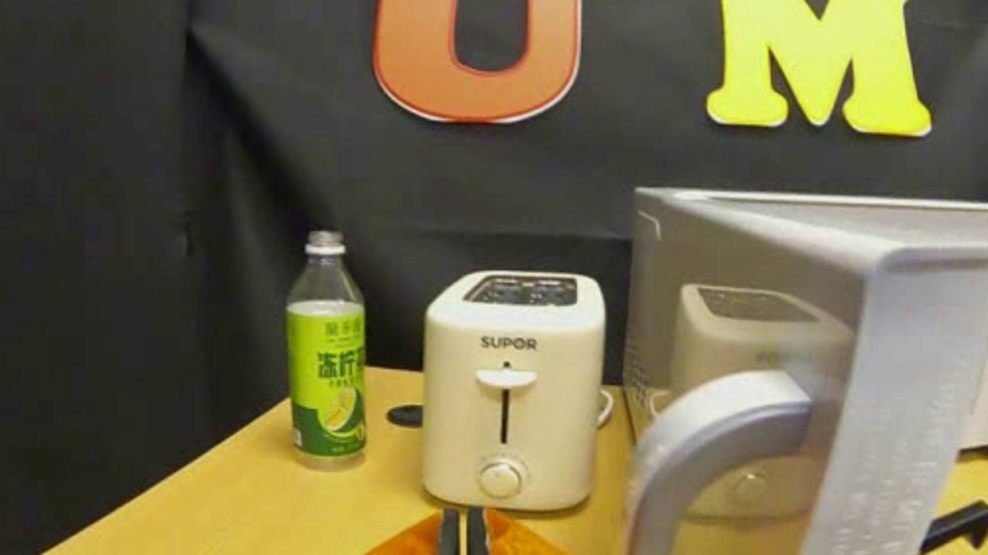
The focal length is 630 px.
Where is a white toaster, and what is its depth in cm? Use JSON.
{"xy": [518, 320], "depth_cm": 38.9}
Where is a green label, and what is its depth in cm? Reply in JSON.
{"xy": [325, 336], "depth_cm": 45.0}
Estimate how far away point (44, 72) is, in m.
0.58
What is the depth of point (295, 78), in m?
0.80
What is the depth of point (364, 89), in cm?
79.1
